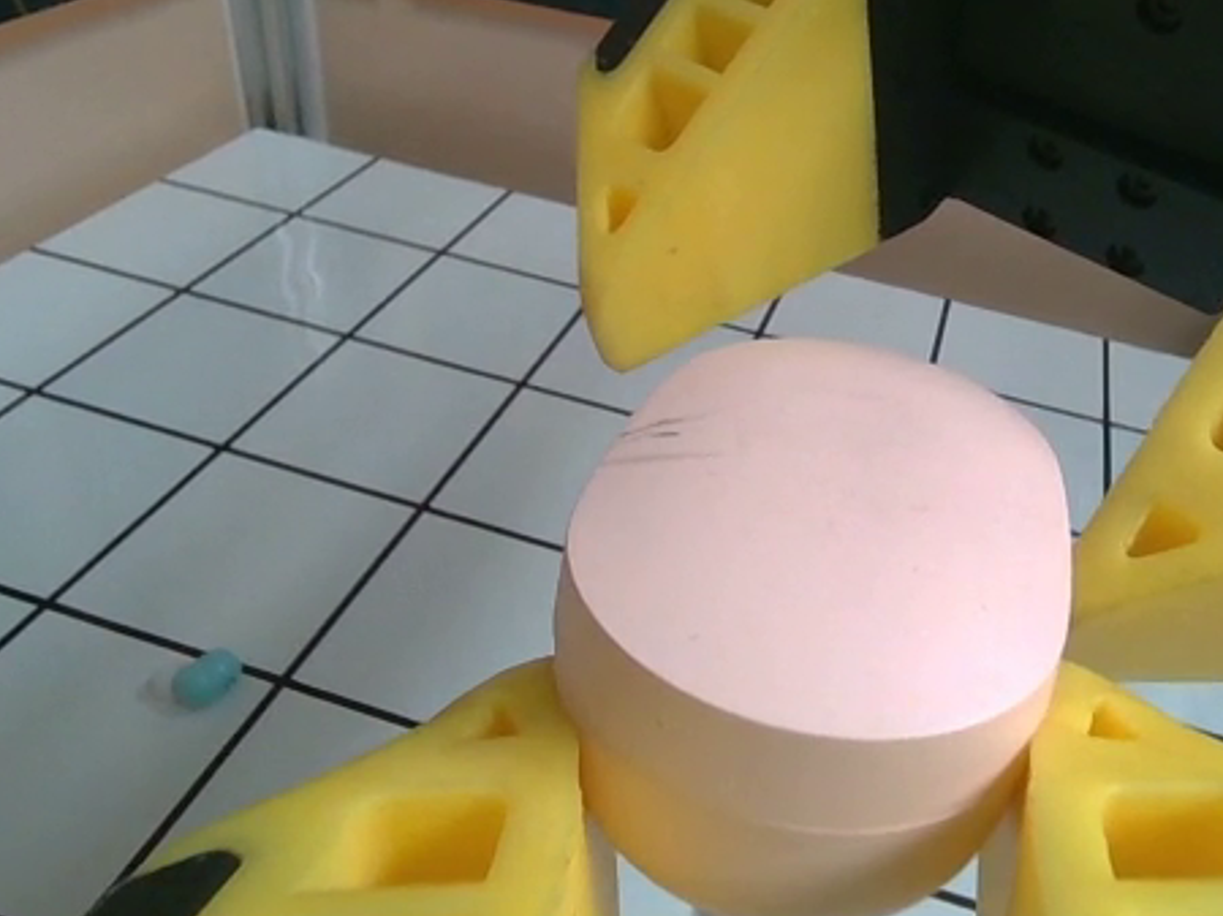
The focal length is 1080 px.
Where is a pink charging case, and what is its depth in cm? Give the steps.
Location: (811, 615)
Opposite edges: (561, 594), (1052, 676)
Apparent size = sqrt((1052 - 561)**2 + (676 - 594)**2) = 498 px
True size ~ 3.4 cm
Distance from the camera = focal length * true size / apparent size = 1080 * 3.4 / 498 = 7.4 cm
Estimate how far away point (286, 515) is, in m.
0.455
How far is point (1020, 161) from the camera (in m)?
0.175
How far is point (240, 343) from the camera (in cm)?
54.8
